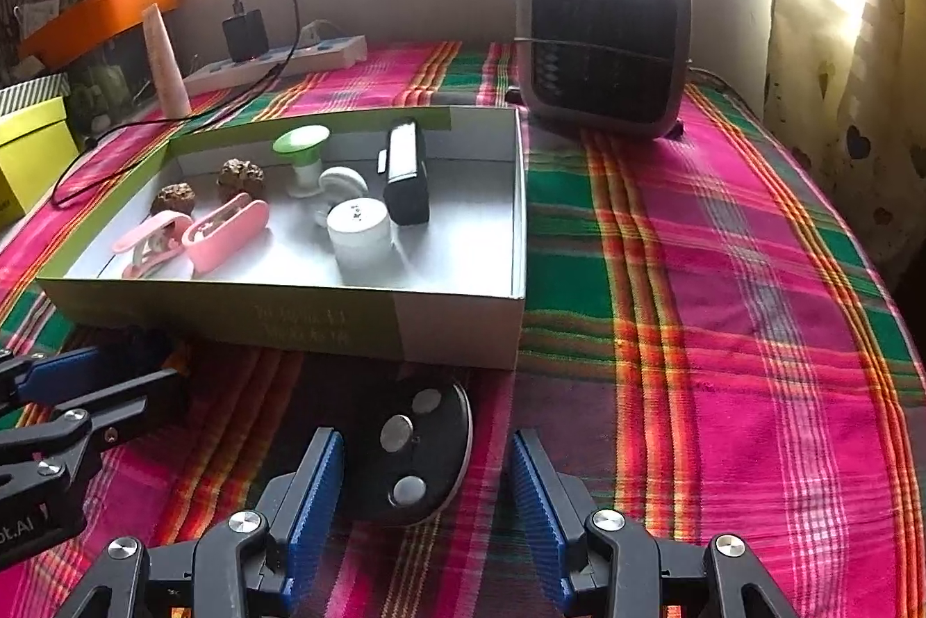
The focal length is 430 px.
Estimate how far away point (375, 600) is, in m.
0.100
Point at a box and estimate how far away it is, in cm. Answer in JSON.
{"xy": [445, 299], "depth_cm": 12.0}
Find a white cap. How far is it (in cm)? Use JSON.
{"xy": [360, 233], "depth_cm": 16.9}
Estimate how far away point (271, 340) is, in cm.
15.1
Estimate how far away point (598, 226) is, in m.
0.188
